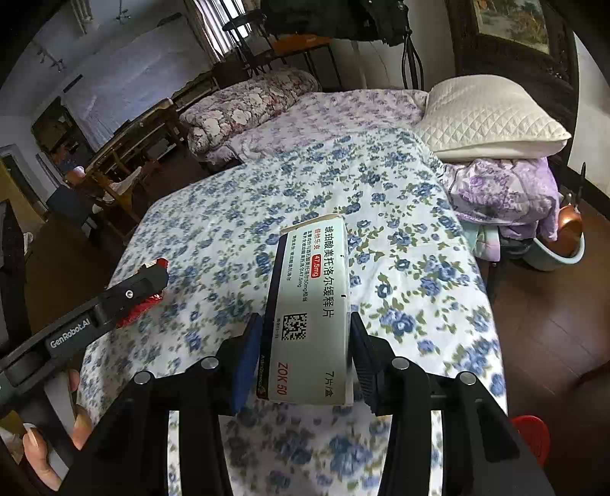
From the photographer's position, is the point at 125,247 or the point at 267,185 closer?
the point at 267,185

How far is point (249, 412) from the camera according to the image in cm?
13.1

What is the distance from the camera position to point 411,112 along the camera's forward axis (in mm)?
707

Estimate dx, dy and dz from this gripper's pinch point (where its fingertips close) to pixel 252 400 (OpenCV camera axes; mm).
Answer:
(-38, 58, 7)

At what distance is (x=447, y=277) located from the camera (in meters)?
0.144

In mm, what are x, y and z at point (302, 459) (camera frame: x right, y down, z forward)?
(-2, 120, 104)

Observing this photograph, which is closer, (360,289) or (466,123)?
(360,289)

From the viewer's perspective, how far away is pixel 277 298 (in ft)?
0.404

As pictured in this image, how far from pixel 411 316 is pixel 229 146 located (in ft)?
3.638

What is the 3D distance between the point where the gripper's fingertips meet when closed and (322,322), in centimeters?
2.8

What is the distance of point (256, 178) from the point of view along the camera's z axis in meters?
0.310

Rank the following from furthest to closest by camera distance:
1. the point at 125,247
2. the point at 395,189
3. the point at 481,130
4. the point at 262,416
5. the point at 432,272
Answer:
1. the point at 125,247
2. the point at 481,130
3. the point at 395,189
4. the point at 432,272
5. the point at 262,416

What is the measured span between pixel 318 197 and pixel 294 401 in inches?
7.83

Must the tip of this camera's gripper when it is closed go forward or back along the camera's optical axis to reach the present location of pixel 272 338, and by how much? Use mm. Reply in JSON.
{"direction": "back", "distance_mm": 18}

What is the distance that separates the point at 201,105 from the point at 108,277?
1202mm

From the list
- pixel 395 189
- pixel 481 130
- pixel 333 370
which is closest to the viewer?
pixel 333 370

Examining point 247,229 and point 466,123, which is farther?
point 466,123

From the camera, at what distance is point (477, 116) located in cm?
29.1

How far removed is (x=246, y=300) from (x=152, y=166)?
4.857ft

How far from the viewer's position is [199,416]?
50 millimetres

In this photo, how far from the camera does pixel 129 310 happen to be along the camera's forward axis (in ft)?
0.432

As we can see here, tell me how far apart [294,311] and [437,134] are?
454 millimetres

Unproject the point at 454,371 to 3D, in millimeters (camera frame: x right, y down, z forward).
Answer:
(88, 66, 108)

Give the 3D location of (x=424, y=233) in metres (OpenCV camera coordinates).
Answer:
(0.095, -0.021, 0.171)

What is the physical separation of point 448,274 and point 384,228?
6.6 cm

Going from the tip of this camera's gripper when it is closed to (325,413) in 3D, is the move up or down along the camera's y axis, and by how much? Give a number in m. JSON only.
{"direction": "down", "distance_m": 0.055}

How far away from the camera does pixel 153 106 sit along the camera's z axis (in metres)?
1.245
